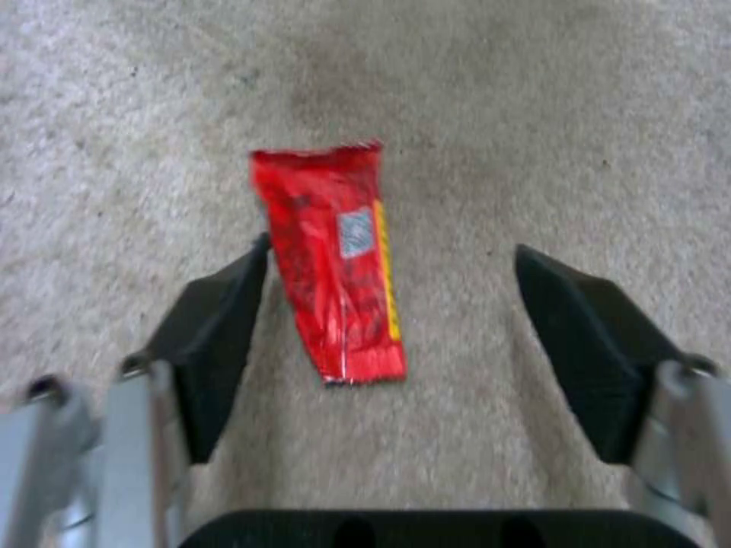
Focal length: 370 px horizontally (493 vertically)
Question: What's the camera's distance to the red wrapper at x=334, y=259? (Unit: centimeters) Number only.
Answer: 13.4

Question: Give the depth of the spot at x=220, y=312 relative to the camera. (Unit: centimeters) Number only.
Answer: 9.8

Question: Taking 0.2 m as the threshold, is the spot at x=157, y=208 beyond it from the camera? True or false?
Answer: false

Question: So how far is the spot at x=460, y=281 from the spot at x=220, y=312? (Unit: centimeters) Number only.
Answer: 9.1

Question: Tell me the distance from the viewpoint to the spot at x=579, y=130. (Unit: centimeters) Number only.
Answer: 19.4

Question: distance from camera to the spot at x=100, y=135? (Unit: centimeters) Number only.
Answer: 15.2

